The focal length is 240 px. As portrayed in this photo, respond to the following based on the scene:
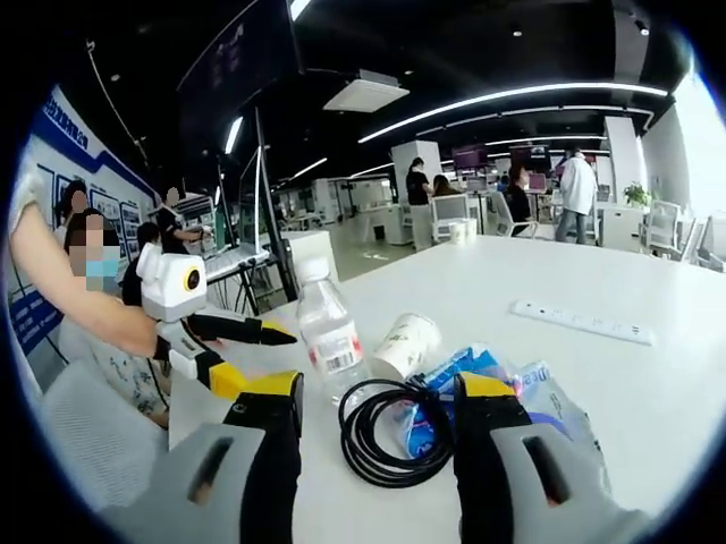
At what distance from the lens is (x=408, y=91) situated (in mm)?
2465

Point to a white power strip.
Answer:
(581, 322)

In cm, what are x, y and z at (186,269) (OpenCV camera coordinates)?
(-19.1, -0.4, 18.5)

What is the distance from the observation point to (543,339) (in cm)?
28.4

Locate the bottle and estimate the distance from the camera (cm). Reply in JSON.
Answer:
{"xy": [329, 334], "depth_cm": 21.4}

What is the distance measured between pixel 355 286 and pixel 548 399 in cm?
53.2

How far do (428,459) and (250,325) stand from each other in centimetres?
23.7

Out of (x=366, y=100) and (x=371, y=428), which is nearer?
(x=371, y=428)

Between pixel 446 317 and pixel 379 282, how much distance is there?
0.853 ft

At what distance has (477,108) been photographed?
356.4 cm

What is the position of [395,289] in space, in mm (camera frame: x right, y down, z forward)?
(47, 39, 572)

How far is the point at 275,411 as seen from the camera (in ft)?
0.22

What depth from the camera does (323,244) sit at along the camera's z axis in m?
1.93

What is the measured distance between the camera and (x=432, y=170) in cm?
503.9

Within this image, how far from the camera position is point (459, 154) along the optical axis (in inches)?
117.96

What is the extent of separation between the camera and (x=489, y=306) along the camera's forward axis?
41.5 centimetres

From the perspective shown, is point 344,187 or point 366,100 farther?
point 344,187

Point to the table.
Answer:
(590, 385)

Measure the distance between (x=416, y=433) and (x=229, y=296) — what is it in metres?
1.68

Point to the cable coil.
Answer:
[380, 425]
